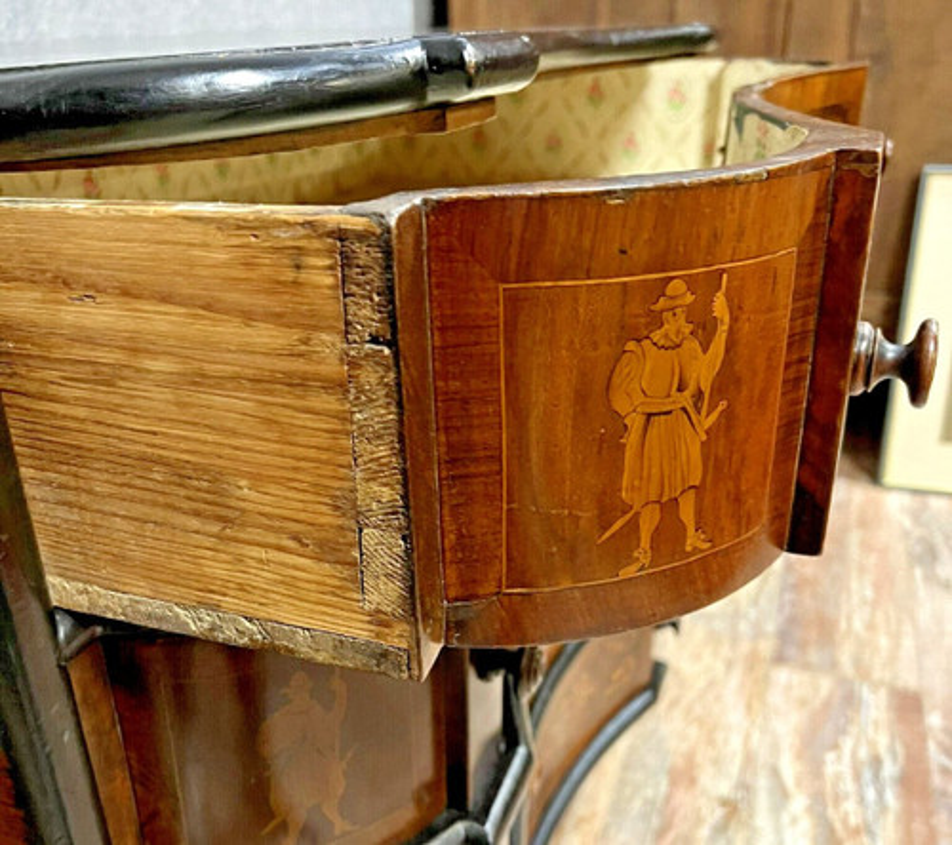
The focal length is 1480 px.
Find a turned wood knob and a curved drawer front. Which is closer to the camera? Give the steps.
Turned wood knob: at (895, 360), depth ≈ 55.8 cm
Curved drawer front: at (621, 394), depth ≈ 49.0 cm
Depths: 49.0 < 55.8
Answer: curved drawer front
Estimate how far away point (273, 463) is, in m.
0.47
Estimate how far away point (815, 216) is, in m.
0.52
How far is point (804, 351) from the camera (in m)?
0.54
